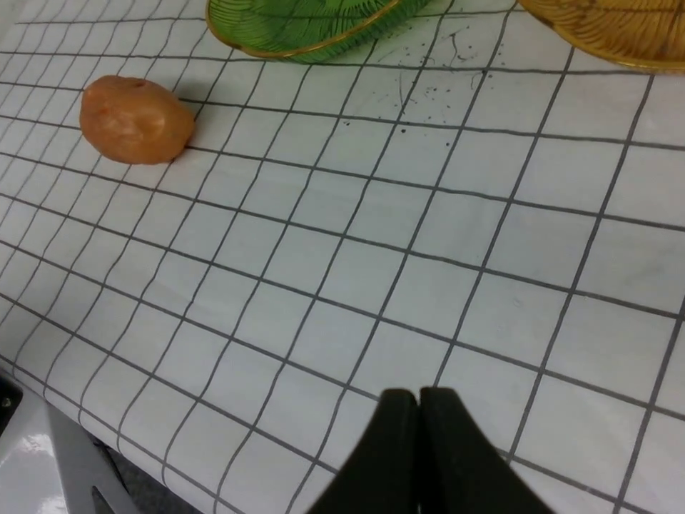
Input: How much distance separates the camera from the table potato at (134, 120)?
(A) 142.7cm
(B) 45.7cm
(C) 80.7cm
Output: B
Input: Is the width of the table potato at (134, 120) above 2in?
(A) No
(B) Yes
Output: B
